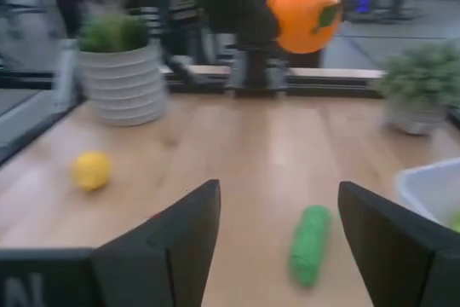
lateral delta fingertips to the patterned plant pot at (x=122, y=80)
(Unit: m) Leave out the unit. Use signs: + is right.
-0.219
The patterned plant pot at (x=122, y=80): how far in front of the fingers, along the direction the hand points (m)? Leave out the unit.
0.347
